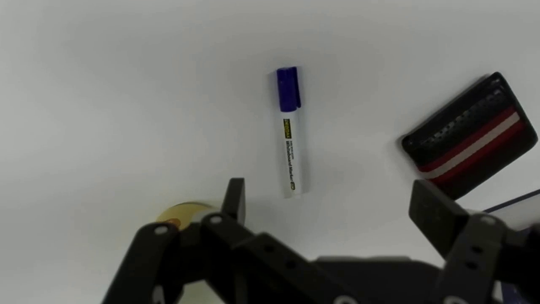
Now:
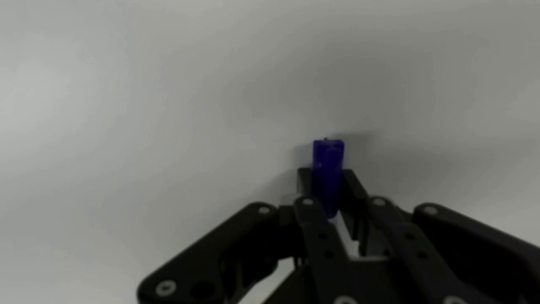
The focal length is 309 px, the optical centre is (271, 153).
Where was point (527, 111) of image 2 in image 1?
[337, 83]
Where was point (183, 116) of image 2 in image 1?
[136, 72]
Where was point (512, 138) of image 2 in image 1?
[331, 98]
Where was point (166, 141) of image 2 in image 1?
[123, 87]
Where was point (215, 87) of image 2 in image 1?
[158, 54]
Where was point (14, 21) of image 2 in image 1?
out of view
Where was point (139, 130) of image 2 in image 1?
[105, 79]
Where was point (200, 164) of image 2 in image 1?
[147, 104]
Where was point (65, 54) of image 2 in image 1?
[54, 23]
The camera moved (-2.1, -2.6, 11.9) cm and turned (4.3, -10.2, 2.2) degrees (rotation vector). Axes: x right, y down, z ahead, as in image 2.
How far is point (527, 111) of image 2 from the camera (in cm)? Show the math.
In image 1: (337, 83)
Lens distortion: small
Corrected for the turn = (337, 83) rotated by (-4.3, 10.2, -2.2) degrees = (394, 100)
Shift in x = 394 − 527 = -133 px
Pixels from centre = 394 − 271 = 123 px
Depth = (focal length × move right − pixels from centre × move ahead) ÷ shift = (309 × (-2.1) − 123 × 11.9) ÷ (-133) = (-648.9 − 1463.7) ÷ (-133) = -2112.6 ÷ (-133) = 15.9 cm
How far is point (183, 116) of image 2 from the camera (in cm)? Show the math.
In image 1: (136, 72)
Lens distortion: small
Corrected for the turn = (136, 72) rotated by (-4.3, 10.2, -2.2) degrees = (197, 104)
Shift in x = 197 − 183 = 14 px
Pixels from centre = 197 − 271 = -74 px
Depth = (focal length × move right − pixels from centre × move ahead) ÷ shift = (309 × (-2.1) − (-74) × 11.9) ÷ 14 = (-648.9 − (-880.6)) ÷ 14 = 231.7 ÷ 14 = 16.6 cm
